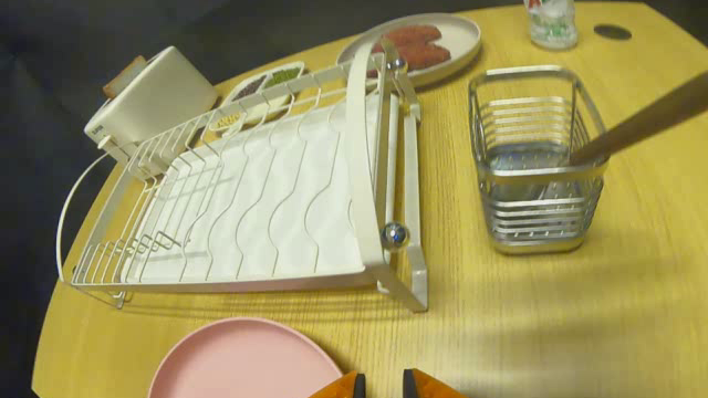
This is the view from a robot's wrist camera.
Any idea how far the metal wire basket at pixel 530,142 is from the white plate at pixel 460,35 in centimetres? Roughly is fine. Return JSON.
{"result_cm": 28}
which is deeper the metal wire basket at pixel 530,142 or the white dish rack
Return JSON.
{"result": "white dish rack"}
